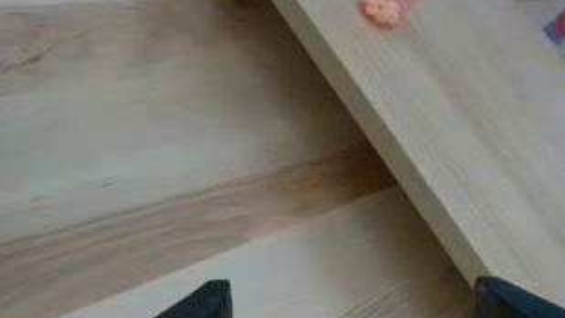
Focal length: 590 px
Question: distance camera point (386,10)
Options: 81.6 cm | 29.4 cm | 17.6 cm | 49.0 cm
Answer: 29.4 cm

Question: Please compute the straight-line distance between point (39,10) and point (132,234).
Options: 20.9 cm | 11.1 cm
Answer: 11.1 cm

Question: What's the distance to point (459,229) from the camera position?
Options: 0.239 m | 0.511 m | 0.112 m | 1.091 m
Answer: 0.239 m

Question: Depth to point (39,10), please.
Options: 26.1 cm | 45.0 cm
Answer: 26.1 cm

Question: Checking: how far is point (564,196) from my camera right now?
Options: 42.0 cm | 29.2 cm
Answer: 29.2 cm

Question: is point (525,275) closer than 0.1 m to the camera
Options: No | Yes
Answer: No

